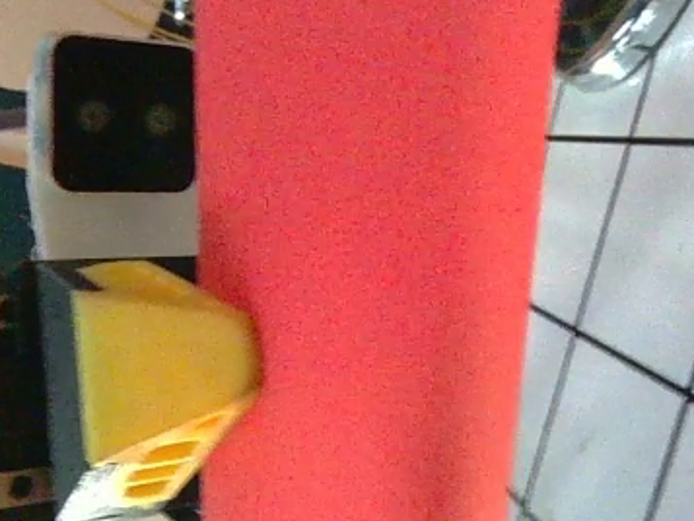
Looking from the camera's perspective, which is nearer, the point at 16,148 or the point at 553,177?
the point at 553,177

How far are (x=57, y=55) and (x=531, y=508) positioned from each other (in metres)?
0.33

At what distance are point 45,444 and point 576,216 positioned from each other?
1.039 feet

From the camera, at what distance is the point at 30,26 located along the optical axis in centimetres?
67.9

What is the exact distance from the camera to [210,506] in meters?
0.16

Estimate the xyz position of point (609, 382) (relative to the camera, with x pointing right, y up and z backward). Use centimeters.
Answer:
(12.3, -5.7, -35.8)

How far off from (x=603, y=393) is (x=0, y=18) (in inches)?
23.48

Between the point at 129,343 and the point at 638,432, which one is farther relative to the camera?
the point at 638,432

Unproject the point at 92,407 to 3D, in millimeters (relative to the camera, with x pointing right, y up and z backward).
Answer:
(-47, -27, -140)

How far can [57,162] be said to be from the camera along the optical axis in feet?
0.67

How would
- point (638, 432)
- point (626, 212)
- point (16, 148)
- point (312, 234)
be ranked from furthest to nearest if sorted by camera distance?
point (16, 148)
point (626, 212)
point (638, 432)
point (312, 234)

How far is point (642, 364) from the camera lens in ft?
1.10

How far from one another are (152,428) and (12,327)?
7.9 cm

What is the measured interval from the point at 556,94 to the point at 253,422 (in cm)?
39.9

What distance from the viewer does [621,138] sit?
0.40 metres

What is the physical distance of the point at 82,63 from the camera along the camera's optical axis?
0.20 m

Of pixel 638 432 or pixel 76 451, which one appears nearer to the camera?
pixel 76 451

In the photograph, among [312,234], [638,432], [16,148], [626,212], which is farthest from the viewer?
[16,148]

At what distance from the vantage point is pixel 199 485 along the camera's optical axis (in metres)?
0.20

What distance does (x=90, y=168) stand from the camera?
0.21 metres

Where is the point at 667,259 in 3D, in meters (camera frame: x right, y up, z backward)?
(0.140, 0.000, -0.335)

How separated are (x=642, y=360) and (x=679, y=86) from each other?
12.7cm

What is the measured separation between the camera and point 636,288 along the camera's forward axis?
35.4 cm
